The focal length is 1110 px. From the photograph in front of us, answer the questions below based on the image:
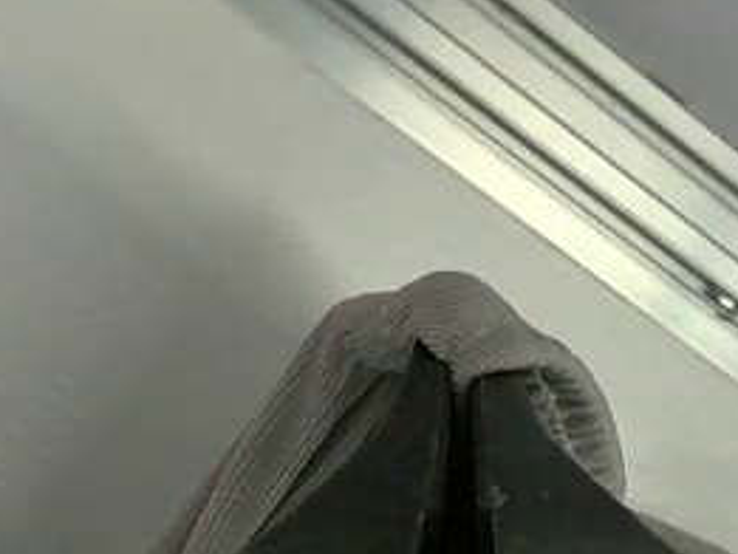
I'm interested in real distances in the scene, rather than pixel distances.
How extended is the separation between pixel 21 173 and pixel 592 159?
16.0 cm

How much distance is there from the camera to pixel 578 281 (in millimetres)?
302

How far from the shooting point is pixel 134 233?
0.277m

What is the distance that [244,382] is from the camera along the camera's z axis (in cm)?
28.2

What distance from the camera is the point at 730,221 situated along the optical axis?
1.148 ft

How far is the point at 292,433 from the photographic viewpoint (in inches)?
6.89

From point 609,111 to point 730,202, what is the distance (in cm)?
5.2

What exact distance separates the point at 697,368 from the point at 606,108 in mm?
88

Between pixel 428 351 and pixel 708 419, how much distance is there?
0.622ft

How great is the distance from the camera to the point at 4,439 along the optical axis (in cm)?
26.7

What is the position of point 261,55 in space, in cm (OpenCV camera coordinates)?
(-2.7, -5.7, 28.3)

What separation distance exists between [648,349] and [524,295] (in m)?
0.040

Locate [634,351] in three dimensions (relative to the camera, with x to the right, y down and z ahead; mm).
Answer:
(75, 21, 306)

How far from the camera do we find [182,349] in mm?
278

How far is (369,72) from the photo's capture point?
0.298m

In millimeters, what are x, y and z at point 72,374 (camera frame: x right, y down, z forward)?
(-70, 23, 272)

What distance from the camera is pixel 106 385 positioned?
0.898 feet

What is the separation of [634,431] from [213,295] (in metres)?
0.122
